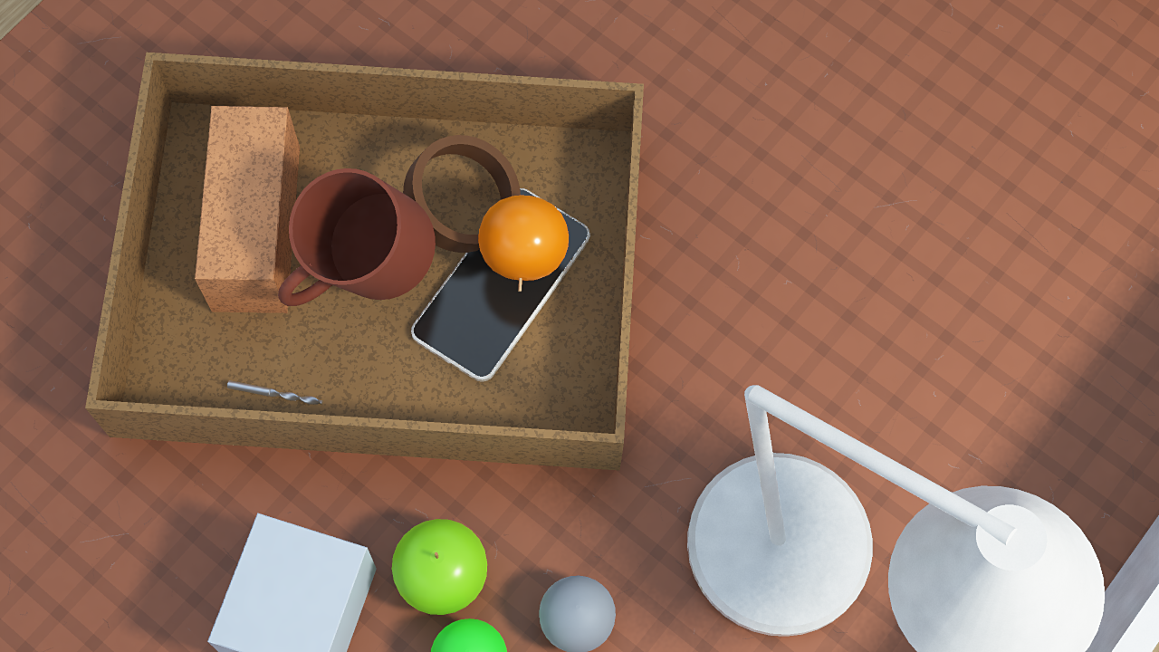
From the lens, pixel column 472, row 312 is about 1.37m away.
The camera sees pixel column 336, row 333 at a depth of 1.37m.
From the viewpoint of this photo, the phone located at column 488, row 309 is 1.37m away.
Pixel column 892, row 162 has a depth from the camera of 1.43m.
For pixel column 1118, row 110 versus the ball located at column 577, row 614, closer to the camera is the ball located at column 577, row 614.
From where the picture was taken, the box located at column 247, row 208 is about 1.33m away.
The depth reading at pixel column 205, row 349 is 1.36m.
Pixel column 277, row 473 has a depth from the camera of 1.33m.
